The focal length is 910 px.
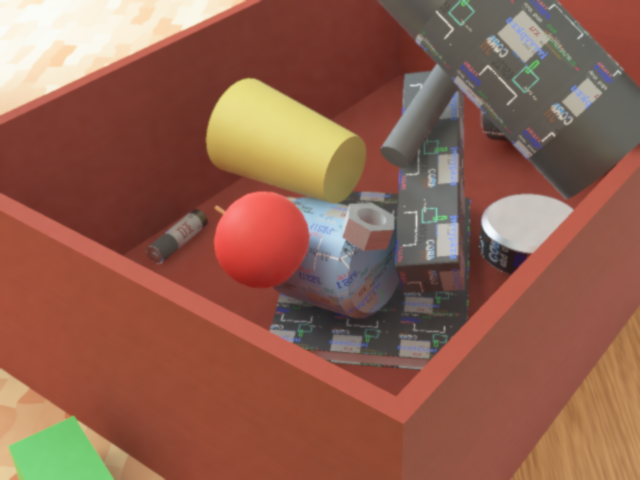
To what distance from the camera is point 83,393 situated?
2.009 ft

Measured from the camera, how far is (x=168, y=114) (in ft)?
2.559

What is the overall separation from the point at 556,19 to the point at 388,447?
0.327 metres

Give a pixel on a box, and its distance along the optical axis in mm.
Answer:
[432,203], 667 mm

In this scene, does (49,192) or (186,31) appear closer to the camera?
(49,192)

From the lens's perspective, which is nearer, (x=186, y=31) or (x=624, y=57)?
(x=186, y=31)

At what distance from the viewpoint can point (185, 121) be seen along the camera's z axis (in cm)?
80.0

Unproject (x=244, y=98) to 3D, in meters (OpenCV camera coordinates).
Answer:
(-0.058, -0.108, 0.693)

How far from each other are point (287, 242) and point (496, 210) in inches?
9.48

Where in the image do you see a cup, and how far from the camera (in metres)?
(283, 143), 0.671 metres

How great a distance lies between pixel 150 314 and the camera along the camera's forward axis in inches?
19.74

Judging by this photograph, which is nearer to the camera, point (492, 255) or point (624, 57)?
point (492, 255)

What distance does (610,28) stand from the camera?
34.70 inches

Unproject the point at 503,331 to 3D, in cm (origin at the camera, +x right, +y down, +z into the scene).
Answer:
(9.6, 4.8, 47.3)

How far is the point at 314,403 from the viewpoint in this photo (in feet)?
1.451

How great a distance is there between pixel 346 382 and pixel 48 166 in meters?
0.367

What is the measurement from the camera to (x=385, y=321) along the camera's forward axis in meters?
0.696

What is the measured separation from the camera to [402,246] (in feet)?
2.133

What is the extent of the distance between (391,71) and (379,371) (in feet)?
1.591
